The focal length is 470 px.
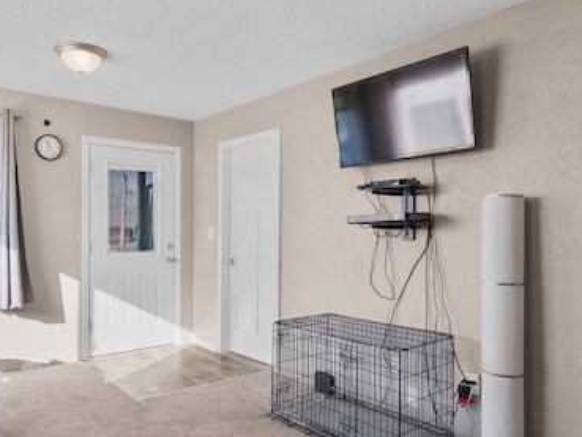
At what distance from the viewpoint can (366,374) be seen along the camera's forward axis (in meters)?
3.25

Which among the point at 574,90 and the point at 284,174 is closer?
the point at 574,90

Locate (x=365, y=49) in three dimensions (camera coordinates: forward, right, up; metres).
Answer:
(3.23, 0.47, 1.12)

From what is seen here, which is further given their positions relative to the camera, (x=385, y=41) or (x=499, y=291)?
(x=385, y=41)

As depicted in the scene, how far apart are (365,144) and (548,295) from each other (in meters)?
1.38

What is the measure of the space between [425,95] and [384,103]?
0.96 feet

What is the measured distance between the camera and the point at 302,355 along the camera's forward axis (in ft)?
11.9

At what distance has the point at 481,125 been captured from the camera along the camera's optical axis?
2831 mm

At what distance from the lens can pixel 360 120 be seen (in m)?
3.28

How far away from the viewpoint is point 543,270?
2599mm

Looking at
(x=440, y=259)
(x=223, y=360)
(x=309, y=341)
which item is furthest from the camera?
(x=223, y=360)

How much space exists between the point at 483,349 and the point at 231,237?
2.64 metres

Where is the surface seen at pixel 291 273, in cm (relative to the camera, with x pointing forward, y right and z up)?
(398, -2, -46)

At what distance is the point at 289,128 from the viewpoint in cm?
399

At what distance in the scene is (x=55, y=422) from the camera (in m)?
2.80

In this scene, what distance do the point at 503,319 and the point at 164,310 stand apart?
10.9ft

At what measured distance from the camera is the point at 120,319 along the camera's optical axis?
14.7 ft

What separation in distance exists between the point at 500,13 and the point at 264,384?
2931 millimetres

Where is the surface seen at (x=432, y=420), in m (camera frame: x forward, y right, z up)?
(2.98, 0.83, -1.22)

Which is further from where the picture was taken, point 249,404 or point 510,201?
point 249,404

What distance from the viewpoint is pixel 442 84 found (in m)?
2.82

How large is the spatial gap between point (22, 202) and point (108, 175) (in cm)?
83

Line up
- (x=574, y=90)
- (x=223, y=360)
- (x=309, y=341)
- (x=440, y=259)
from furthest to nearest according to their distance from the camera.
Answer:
(x=223, y=360) > (x=309, y=341) > (x=440, y=259) > (x=574, y=90)
